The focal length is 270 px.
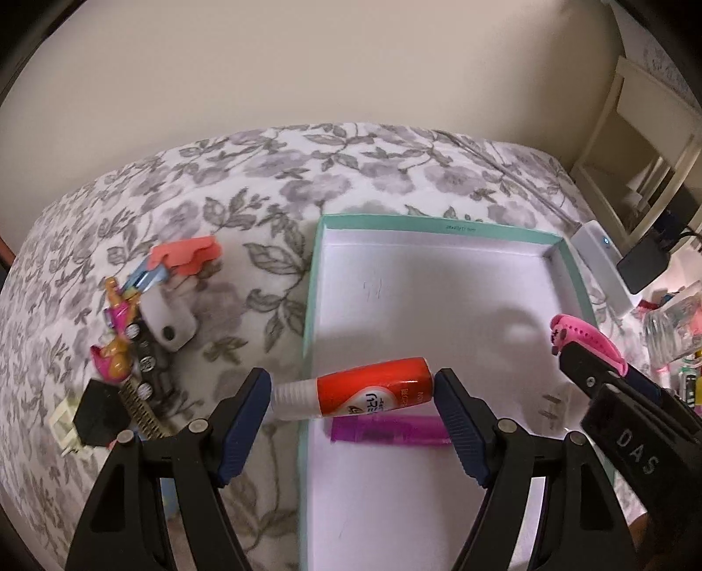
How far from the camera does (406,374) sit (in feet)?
0.363

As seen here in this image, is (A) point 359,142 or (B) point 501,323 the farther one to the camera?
(A) point 359,142

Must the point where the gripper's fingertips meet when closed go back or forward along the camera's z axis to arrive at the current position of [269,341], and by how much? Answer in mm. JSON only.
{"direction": "forward", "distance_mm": 51}

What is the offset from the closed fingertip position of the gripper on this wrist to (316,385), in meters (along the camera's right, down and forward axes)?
(-0.014, 0.002, -0.018)

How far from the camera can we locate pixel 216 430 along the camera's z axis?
68mm

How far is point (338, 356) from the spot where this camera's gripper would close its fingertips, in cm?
4.4

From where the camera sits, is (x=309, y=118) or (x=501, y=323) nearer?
(x=501, y=323)

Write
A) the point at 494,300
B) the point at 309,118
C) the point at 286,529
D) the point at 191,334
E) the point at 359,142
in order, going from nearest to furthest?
the point at 286,529
the point at 191,334
the point at 494,300
the point at 359,142
the point at 309,118

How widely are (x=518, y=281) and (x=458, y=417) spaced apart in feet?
0.566

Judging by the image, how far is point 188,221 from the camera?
23.9cm

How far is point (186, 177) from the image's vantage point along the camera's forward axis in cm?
28.0

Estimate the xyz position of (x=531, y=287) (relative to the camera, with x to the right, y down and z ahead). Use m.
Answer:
(0.160, -0.013, 0.199)

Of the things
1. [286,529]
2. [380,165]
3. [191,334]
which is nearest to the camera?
[286,529]

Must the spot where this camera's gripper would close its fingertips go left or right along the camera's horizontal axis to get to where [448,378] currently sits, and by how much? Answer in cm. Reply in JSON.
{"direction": "right", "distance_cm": 3.8}

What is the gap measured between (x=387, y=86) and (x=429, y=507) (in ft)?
1.501

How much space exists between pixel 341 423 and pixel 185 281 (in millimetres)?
176

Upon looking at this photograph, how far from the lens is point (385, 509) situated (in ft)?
0.417

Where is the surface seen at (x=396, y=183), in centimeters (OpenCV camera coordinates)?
(4.9, -12.2, 25.8)

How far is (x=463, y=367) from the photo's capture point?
0.554ft

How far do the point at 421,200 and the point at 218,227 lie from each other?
7.89 inches

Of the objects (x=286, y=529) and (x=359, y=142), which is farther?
(x=359, y=142)

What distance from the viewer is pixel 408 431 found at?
142 millimetres

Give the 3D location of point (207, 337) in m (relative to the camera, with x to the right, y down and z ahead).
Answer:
(-0.107, 0.027, 0.182)

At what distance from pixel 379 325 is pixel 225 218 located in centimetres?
18.2

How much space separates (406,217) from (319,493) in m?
0.201

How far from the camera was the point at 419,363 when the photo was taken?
0.375 feet

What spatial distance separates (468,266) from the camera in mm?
207
